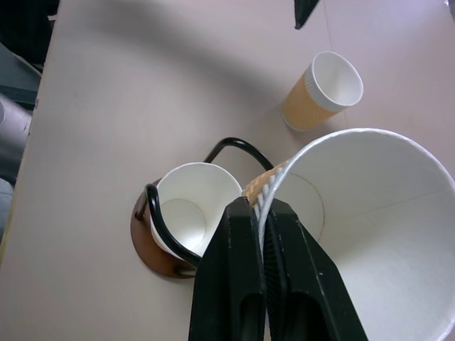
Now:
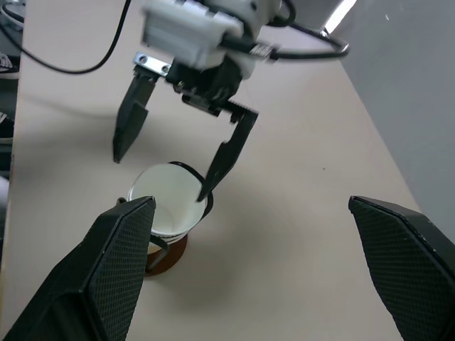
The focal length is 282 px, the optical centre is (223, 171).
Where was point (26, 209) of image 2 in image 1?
[39, 172]
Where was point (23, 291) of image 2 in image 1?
[20, 274]
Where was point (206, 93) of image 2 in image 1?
moved
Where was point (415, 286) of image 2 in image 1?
on the gripper
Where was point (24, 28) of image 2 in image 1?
out of view
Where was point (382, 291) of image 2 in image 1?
on the gripper
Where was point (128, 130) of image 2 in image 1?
moved
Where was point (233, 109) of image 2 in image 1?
moved
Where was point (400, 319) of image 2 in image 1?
on the gripper
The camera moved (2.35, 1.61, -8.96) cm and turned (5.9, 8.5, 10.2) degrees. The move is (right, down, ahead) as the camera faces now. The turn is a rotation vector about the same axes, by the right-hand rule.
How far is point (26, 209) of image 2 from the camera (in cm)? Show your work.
Match in image 1: (39, 172)
Lens distortion: small
With the camera's turn undone = (39, 172) rotated by (-5.9, -8.5, -10.2) degrees = (-24, 244)
Shift in x = -24 − 26 = -50 px
Pixels from centre = -24 − 223 = -247 px
Depth = (focal length × move right − pixels from centre × move ahead) / shift = (282 × 2.35 − (-247) × (-8.96)) / (-50) = (662.7 − 2213.12) / (-50) = -1550.42 / (-50) = 31.0 cm
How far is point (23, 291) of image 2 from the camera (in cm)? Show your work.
Match in image 1: (20, 274)
Lens distortion: small
With the camera's turn undone = (20, 274) rotated by (-5.9, -8.5, -10.2) degrees = (-36, 371)
Shift in y = 371 − 291 = 80 px
Pixels from centre = 371 − 171 = 200 px
Depth = (focal length × move down − pixels from centre × move ahead) / shift = (282 × 1.61 − 200 × (-8.96)) / 80 = (454.02 − (-1792)) / 80 = 2246.02 / 80 = 28.1 cm
